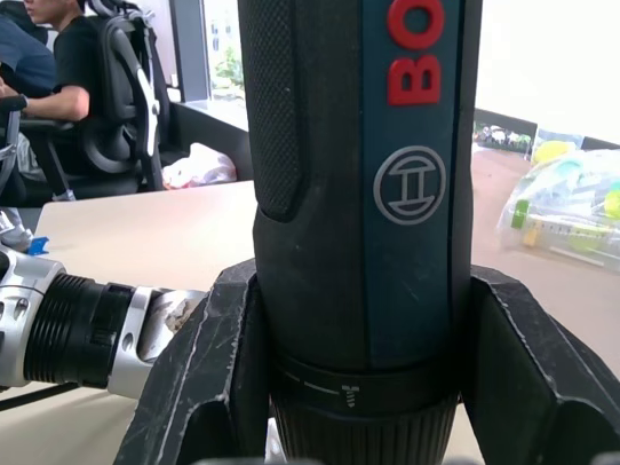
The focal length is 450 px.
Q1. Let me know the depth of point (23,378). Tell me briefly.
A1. Seen from the camera, point (23,378) lies at a depth of 22.0 centimetres.

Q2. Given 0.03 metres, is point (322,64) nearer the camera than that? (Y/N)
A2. N

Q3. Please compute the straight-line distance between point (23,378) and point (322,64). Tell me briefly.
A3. The vector from point (23,378) to point (322,64) has a length of 23.1 centimetres.

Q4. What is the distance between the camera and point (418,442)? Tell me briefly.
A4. Point (418,442) is at a depth of 8.0 centimetres.

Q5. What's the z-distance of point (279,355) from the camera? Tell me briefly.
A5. The camera sees point (279,355) at a depth of 7.8 centimetres.

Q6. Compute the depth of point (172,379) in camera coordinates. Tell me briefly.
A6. From the viewpoint of this photo, point (172,379) is 6.1 centimetres away.

